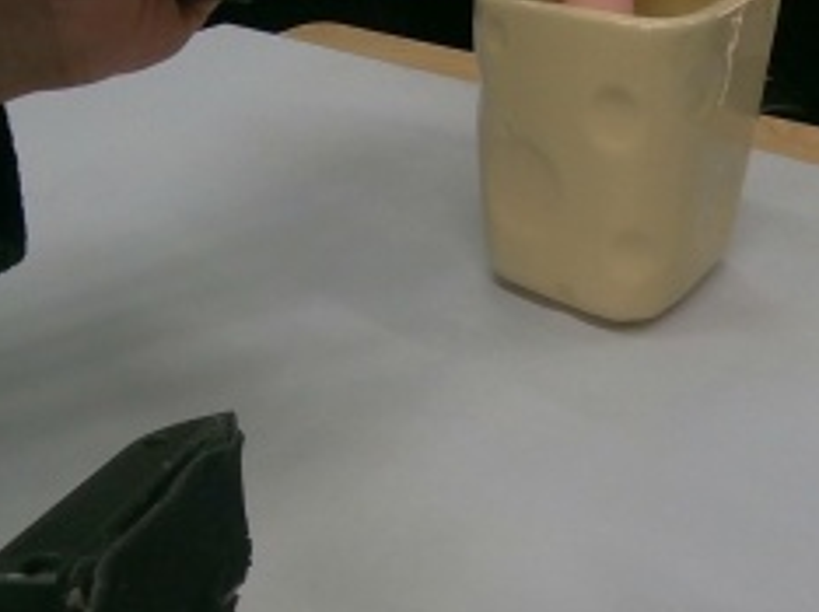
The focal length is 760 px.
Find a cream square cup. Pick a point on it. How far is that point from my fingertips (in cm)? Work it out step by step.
Where the fingertips would meet: at (537, 473), depth ≈ 11.2 cm
Cream square cup: at (621, 92), depth ≈ 22.9 cm
Ahead = object depth − fingertip depth = 22.9 − 11.2 = 11.7 cm
Right of the fingertips ≈ 3.5 cm
Down from the fingertips ≈ -10.6 cm
Total distance = √(ahead² + right² + down²) = √(11.7² + 3.5² + (-10.6)²) = 16.2 cm
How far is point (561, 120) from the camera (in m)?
0.246
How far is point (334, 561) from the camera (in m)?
0.218
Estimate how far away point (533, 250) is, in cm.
28.7
